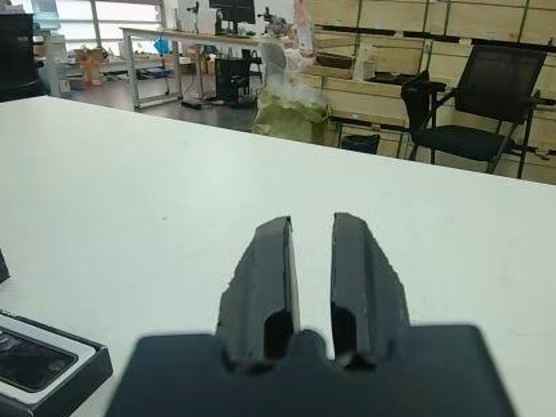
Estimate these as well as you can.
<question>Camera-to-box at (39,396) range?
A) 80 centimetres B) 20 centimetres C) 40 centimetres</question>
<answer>B)</answer>
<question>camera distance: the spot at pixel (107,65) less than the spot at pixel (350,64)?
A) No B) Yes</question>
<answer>A)</answer>
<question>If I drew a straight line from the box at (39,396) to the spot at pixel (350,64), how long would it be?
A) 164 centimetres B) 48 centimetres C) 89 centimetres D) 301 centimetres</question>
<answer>D)</answer>
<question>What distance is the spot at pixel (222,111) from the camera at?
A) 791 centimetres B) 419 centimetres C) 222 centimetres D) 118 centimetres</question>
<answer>B)</answer>
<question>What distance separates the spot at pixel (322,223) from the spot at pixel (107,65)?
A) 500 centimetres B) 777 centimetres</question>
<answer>A)</answer>
